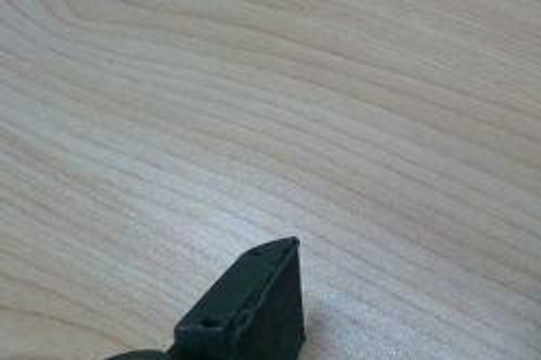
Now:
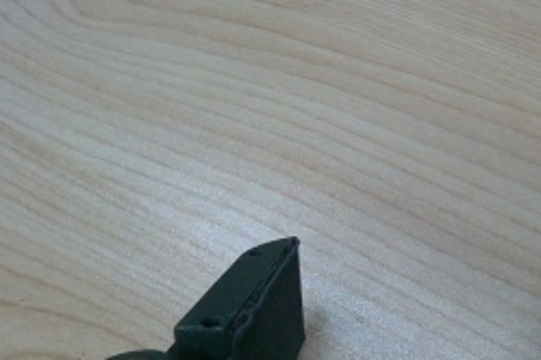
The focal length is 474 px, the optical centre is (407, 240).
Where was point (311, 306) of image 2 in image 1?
[307, 308]
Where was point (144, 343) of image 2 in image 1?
[138, 346]
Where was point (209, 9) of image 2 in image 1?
[205, 11]
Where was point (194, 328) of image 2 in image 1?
on the gripper
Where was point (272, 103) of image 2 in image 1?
[267, 104]
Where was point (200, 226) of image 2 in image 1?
[195, 229]
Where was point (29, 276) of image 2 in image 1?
[22, 279]
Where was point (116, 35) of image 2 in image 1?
[111, 37]
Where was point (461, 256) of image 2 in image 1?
[456, 259]
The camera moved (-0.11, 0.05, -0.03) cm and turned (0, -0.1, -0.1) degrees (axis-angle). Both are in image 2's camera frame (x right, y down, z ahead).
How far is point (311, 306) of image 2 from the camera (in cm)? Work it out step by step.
In image 1: (307, 308)
Lens distortion: small
With the camera's turn undone = (307, 308) rotated by (0, 0.1, 0.1) degrees = (308, 308)
Shift in x = 308 - 311 = -3 px, too small to triangulate
Depth by eye ≈ 10.9 cm
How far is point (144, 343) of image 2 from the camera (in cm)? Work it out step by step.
In image 1: (138, 346)
Lens distortion: small
With the camera's turn undone = (138, 346) rotated by (0, 0.1, 0.1) degrees = (139, 345)
Shift in x = 139 - 144 = -5 px, too small to triangulate
Depth by eye ≈ 10.3 cm
